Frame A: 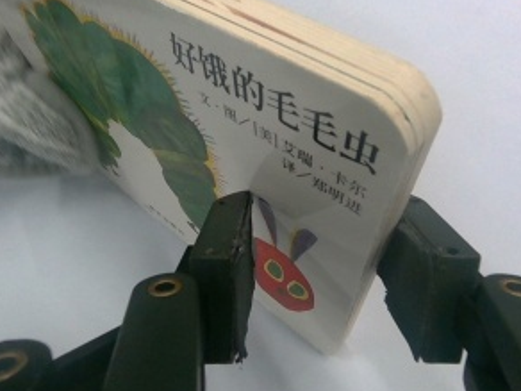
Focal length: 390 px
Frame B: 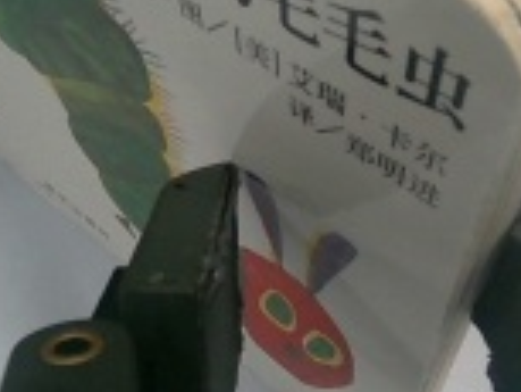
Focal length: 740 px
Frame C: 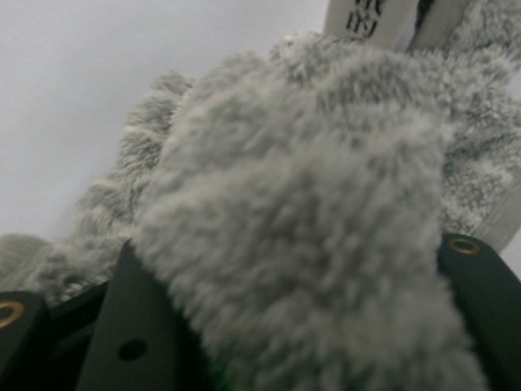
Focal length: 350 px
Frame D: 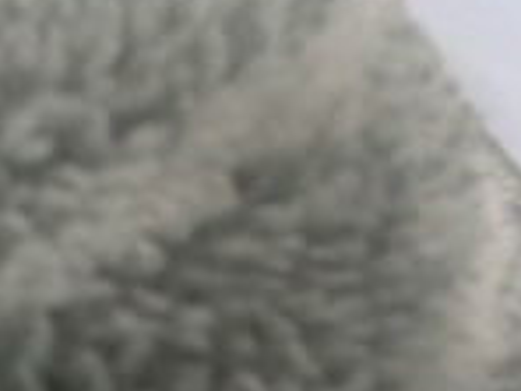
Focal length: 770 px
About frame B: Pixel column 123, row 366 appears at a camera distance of 6.8 centimetres.
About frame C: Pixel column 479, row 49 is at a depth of 10.5 centimetres.
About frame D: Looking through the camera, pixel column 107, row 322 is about 4.7 centimetres away.
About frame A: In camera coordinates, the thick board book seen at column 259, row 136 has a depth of 8.2 centimetres.
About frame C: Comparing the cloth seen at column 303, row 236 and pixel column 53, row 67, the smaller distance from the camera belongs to the cloth seen at column 303, row 236.
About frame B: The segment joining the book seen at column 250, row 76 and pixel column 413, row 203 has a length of 2.3 centimetres.
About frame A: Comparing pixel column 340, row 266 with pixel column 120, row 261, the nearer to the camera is pixel column 340, row 266.
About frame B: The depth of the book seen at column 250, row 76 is 8.5 centimetres.
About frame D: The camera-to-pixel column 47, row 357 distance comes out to 4.6 centimetres.
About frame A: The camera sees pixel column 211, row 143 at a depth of 9.7 centimetres.
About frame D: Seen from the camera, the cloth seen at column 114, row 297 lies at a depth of 4.8 centimetres.
